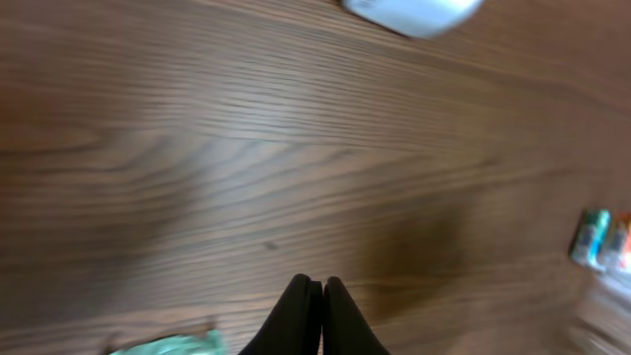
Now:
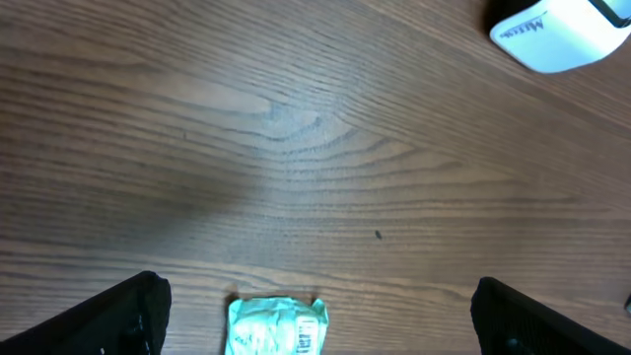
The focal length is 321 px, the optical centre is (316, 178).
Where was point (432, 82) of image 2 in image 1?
[294, 70]
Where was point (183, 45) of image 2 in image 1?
out of view
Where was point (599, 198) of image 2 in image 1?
[518, 154]
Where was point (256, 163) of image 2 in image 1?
[97, 200]
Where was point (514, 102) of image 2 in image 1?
[397, 74]
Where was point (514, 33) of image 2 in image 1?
[370, 1]
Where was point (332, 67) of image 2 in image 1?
[165, 77]
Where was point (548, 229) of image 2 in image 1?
[470, 197]
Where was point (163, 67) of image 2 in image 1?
out of view
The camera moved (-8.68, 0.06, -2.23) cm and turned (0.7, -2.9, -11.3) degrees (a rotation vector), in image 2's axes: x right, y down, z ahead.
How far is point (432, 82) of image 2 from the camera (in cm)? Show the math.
Same point in image 1: (294, 70)
Lens distortion: small
Corrected for the turn = (294, 70) rotated by (-0.7, 2.9, 11.3) degrees = (331, 74)
Disparity in x = 331 - 432 = -101 px
Pixels from centre = 331 - 316 = 15 px
Depth = (focal length * move right - pixels from centre * move ahead) / disparity = (321 * (-8.68) - 15 * (-2.23)) / (-101) = (-2786.28 - (-33.45)) / (-101) = -2752.83 / (-101) = 27.3 cm
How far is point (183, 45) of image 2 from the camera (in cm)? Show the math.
Same point in image 1: out of view, so can't triangulate
Depth: about 20.3 cm
